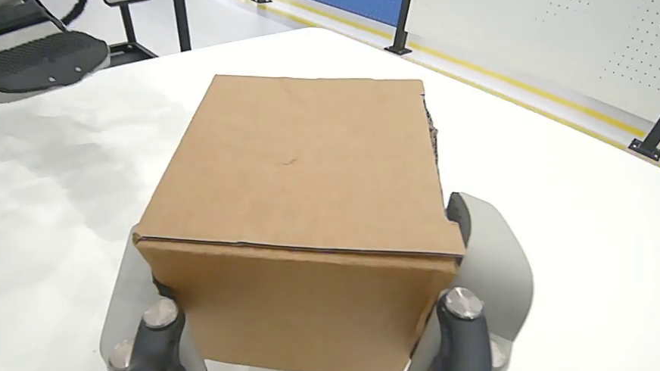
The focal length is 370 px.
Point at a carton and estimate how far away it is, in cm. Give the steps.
Location: (300, 222)
Edges: (138, 224), (461, 232)
Apparent span = √((461 − 138)² + (232 − 224)²) = 323 px
True span ≈ 8.0 cm
Distance from the camera = focal length × true span ÷ apparent span = 370 × 8.0 ÷ 323 = 9.2 cm
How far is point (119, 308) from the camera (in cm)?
9.2
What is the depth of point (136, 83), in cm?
39.6
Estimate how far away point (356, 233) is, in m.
0.088
